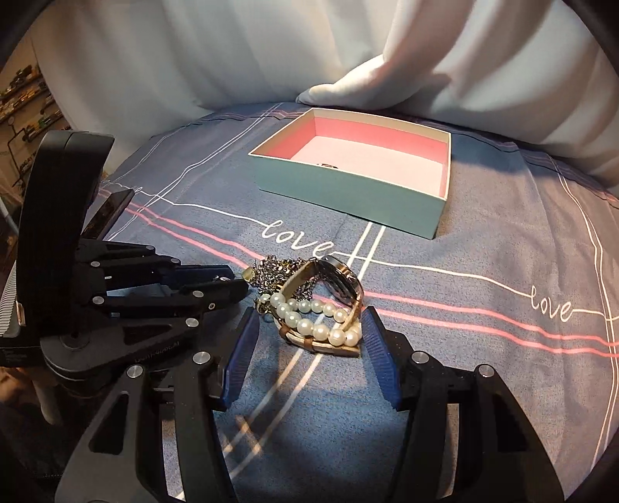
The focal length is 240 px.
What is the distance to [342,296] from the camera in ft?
0.526

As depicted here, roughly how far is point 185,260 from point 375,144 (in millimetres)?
279

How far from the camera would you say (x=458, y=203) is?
214 mm

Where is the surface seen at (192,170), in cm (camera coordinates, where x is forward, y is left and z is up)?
(34.2, 19.0, 13.1)

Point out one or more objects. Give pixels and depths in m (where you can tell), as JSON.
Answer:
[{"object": "shelf", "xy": [28, 100]}, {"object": "small ring", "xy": [329, 165]}, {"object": "pearl bracelet", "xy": [319, 328]}, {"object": "watch", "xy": [340, 283], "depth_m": 0.156}, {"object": "box", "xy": [347, 201], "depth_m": 0.215}]

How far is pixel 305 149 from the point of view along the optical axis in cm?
31.5

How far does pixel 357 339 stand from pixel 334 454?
0.230ft

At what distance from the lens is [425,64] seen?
0.721 feet

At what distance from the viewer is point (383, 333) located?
0.094m

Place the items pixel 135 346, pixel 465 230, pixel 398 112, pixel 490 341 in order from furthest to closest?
pixel 398 112
pixel 465 230
pixel 490 341
pixel 135 346

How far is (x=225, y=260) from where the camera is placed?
0.200 metres

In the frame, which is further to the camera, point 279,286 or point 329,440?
point 279,286

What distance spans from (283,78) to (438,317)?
1.738 ft

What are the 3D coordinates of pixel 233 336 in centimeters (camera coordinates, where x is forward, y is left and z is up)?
(9.2, 3.1, -3.6)

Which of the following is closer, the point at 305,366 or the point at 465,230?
the point at 305,366

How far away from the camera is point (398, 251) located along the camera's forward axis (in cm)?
19.1

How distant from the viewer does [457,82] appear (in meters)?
0.213

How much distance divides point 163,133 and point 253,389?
73.7 centimetres
